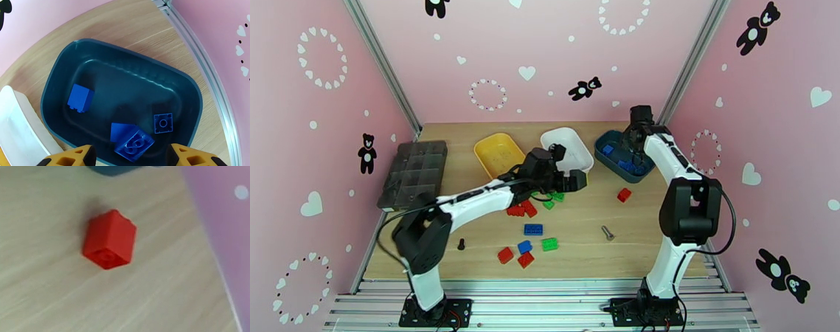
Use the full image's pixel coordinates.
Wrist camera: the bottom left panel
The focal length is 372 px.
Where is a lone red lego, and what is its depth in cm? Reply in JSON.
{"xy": [110, 238], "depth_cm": 30.8}
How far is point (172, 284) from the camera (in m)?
0.419
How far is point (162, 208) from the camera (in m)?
0.438
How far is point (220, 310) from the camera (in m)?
0.494
